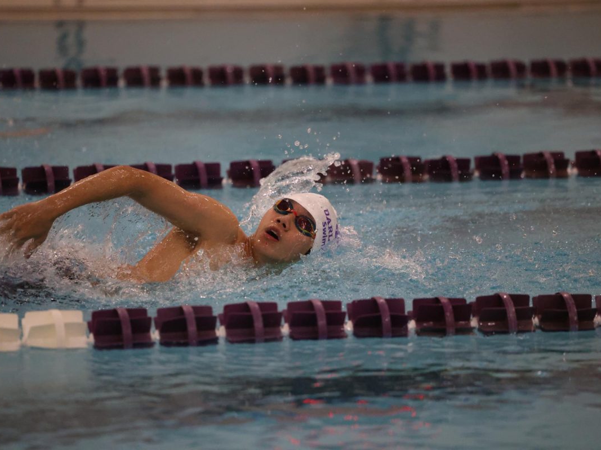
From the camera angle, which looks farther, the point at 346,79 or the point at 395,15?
the point at 395,15

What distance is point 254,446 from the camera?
5.38 metres

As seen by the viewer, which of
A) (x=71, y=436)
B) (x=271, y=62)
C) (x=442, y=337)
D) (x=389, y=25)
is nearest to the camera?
(x=71, y=436)

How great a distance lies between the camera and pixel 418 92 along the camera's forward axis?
16086 mm

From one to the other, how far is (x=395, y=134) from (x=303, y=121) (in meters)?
0.79

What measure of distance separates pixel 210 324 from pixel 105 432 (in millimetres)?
1598

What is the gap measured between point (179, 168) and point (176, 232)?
3478 mm

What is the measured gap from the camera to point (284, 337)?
710cm

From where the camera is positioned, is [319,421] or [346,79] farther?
[346,79]

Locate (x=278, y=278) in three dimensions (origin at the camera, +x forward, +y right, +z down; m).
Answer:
(7.98, -0.09, 0.23)

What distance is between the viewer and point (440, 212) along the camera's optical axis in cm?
1046

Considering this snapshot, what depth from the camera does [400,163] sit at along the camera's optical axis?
38.6ft

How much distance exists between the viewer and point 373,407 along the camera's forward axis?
5896 millimetres

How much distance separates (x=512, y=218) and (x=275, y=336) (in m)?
3.41

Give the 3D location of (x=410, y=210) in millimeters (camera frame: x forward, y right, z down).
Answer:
(10528, 621, -84)

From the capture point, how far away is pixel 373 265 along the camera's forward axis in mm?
8495

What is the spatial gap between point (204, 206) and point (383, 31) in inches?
508

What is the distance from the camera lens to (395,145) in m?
13.0

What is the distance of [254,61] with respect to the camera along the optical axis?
1739cm

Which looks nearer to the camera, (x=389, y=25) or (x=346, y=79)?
(x=346, y=79)

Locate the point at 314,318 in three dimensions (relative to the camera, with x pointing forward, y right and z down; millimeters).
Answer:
(7176, 52, 358)

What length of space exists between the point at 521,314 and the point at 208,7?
14.3m

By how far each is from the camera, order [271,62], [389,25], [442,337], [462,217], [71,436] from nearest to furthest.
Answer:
[71,436] → [442,337] → [462,217] → [271,62] → [389,25]
